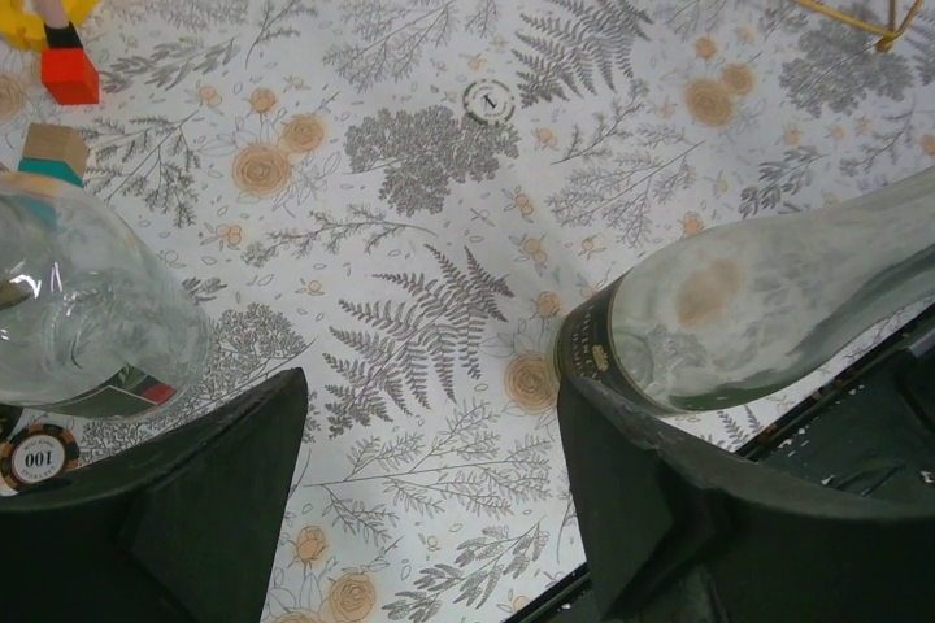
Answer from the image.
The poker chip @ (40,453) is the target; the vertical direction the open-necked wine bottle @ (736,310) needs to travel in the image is down.
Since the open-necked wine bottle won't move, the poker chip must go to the right in the image to meet it.
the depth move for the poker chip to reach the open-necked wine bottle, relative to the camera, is closer
